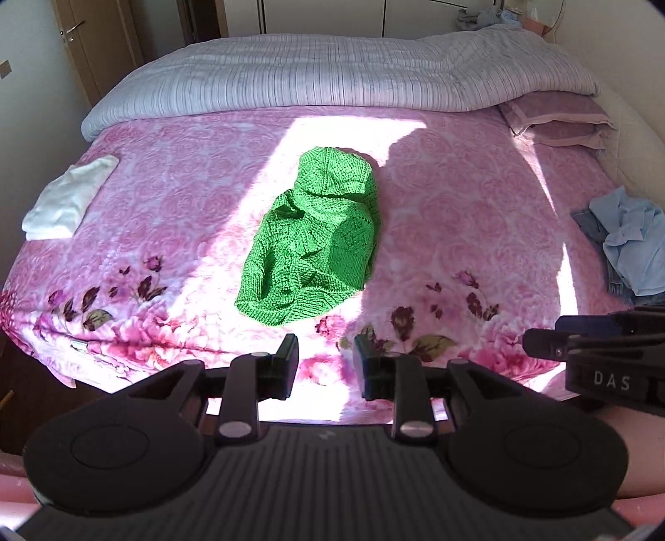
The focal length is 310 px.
Q1. What's the distance from my viewpoint to the folded white garment? A rough figure will do.
A1. 573 mm.

Q2. From the camera, how far is the crumpled green sweater? A rough figure will do.
A2. 516 mm.

Q3. Grasp planning: width of the crumpled green sweater? A rough figure will do.
A3. 190 mm.

Q4. How far does the crumpled green sweater at (x=316, y=237) sit from the pink blanket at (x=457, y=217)? A rough figure will do.
A4. 318 mm.

